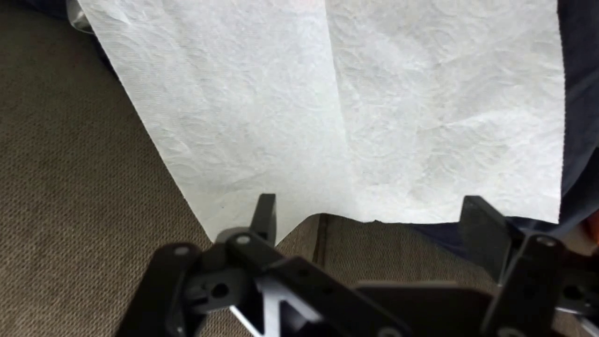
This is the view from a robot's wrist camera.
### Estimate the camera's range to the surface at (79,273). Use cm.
Maybe 26.5 centimetres.

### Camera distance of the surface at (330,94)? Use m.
I'd say 0.298 metres.

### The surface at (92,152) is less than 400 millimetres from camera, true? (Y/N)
Y

